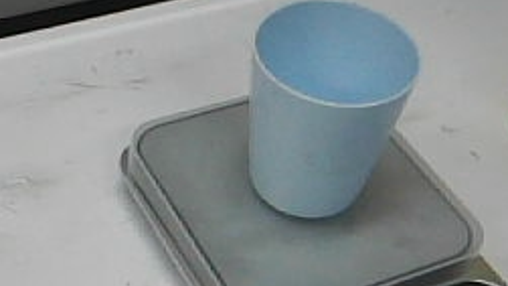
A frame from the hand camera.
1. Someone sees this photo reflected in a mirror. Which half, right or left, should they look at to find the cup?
left
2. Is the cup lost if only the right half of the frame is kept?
no
